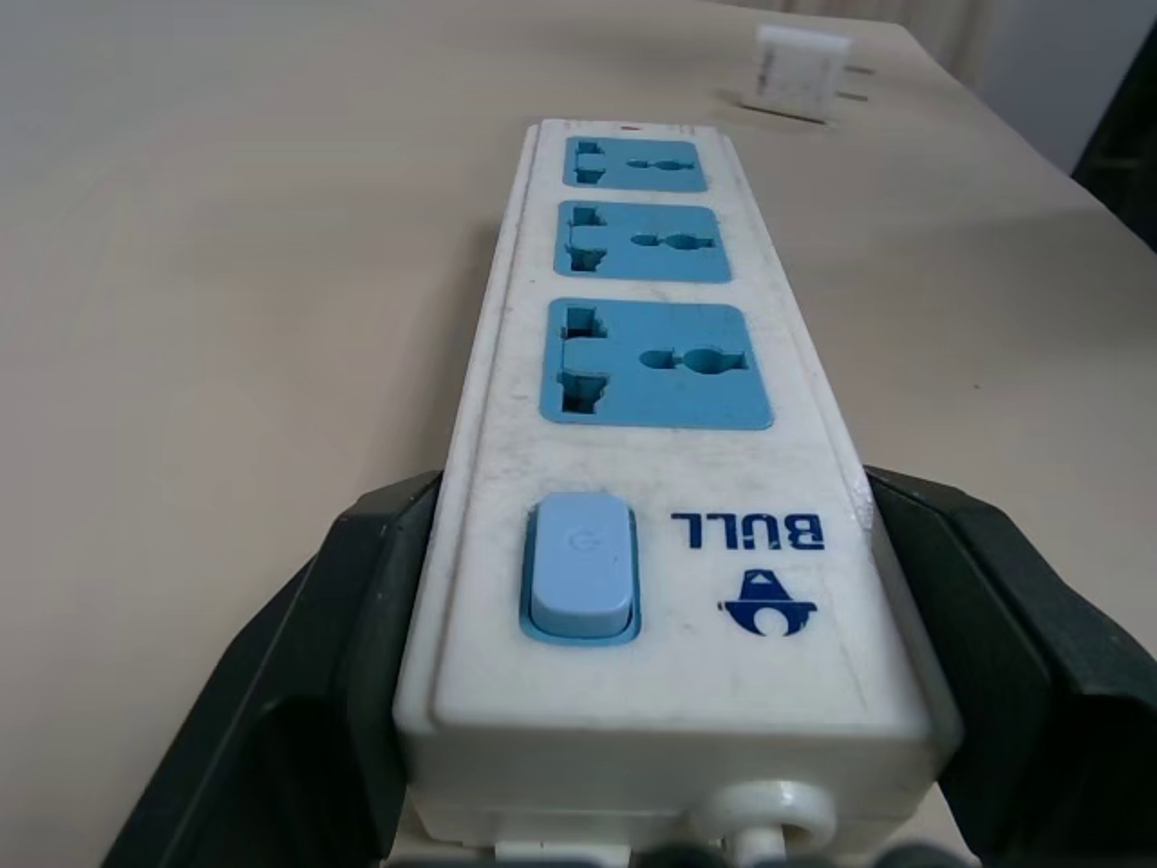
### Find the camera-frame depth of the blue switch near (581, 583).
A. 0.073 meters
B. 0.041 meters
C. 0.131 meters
A

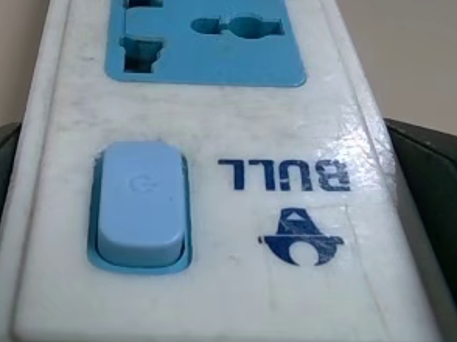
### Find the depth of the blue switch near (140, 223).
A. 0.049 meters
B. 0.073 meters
B

